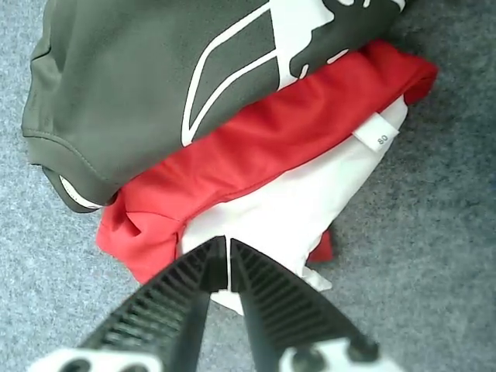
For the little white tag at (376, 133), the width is 1.5 cm.
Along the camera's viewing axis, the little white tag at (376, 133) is 16.8 cm out.
